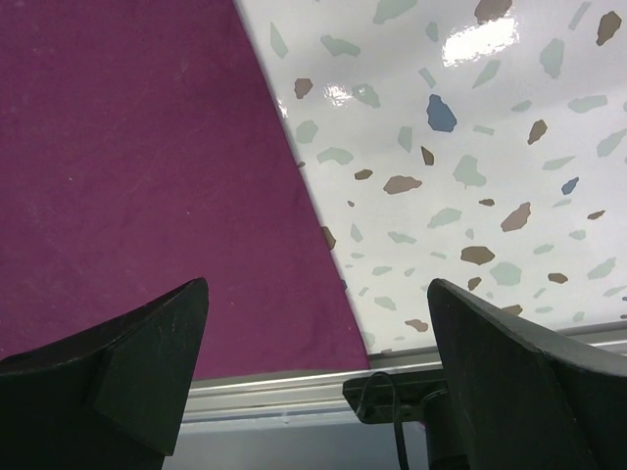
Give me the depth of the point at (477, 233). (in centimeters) Maybe 23.9cm.
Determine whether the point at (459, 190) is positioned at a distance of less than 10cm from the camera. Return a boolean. False
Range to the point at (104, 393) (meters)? It's about 0.078m away.
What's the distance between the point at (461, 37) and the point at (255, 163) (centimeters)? Around 12.2cm.
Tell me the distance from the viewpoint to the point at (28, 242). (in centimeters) Its depth is about 28.3cm.
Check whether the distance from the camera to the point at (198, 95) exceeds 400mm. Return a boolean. False
